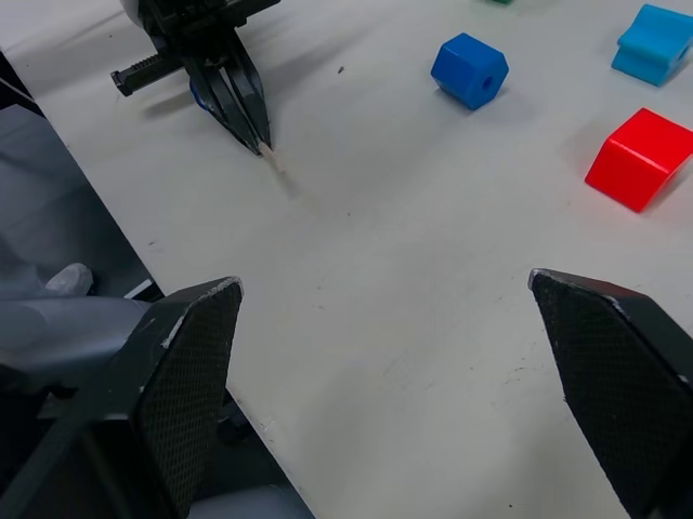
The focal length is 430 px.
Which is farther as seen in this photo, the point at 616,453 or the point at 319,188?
the point at 319,188

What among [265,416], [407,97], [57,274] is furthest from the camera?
[57,274]

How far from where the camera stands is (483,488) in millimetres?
140

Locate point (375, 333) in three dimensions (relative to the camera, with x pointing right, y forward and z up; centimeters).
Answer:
(1.2, 17.7, -3.2)

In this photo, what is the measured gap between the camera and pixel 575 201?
0.651 ft

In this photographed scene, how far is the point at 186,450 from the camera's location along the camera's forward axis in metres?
0.071

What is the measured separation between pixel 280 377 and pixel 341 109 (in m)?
0.162

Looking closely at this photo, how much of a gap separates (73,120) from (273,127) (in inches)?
5.86

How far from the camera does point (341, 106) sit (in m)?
0.256

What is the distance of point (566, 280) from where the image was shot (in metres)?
0.089

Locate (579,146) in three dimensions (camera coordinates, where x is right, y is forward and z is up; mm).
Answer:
(120, 216, 56)

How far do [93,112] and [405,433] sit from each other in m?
0.289

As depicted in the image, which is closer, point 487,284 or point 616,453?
point 616,453

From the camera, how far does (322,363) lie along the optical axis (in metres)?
0.173

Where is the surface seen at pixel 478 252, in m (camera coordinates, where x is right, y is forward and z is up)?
(0.059, 0.190, 0.002)

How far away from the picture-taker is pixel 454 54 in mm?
224

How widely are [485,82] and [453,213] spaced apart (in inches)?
3.12

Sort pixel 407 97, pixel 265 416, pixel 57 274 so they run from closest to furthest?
1. pixel 265 416
2. pixel 407 97
3. pixel 57 274

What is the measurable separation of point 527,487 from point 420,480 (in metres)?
0.035

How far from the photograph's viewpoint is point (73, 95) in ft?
1.000

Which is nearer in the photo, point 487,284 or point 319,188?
point 487,284

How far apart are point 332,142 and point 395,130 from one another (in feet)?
0.118

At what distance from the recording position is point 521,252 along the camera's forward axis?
7.37 inches
